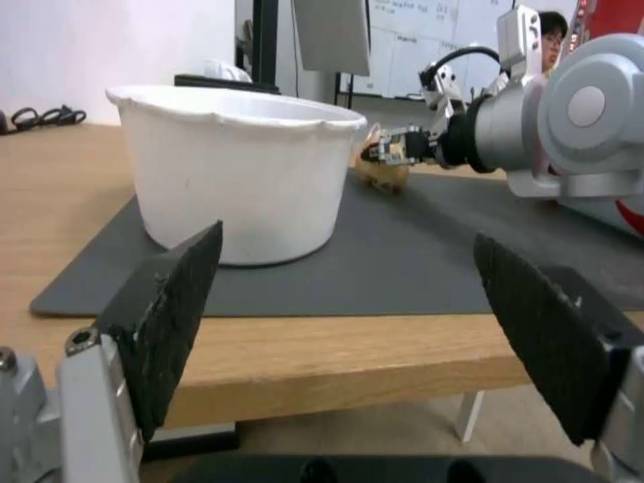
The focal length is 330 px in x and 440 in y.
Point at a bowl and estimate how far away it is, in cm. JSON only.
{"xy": [235, 168], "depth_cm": 24.0}
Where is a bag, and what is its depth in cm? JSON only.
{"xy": [384, 174], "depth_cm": 49.5}
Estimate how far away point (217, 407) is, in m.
0.200
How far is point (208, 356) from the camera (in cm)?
21.1
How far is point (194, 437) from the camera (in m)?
1.021
